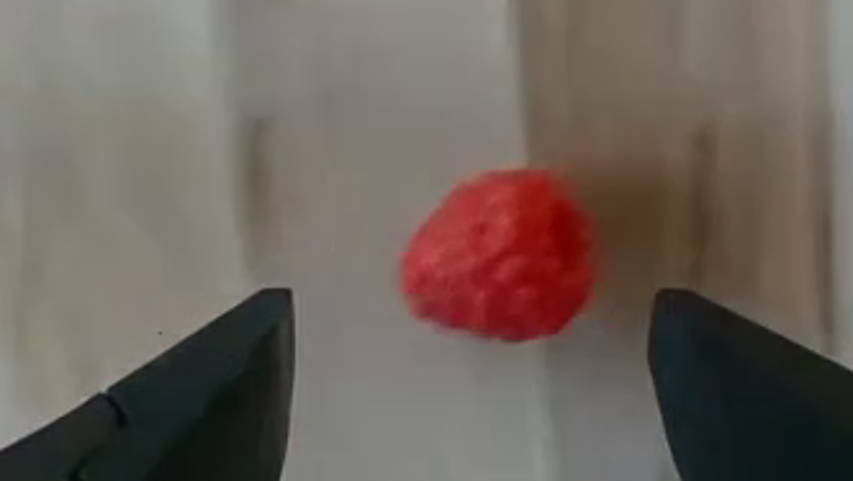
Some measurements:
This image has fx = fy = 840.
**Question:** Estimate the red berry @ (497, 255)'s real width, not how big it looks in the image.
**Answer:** 2.5 cm

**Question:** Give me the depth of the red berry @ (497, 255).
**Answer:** 10.6 cm

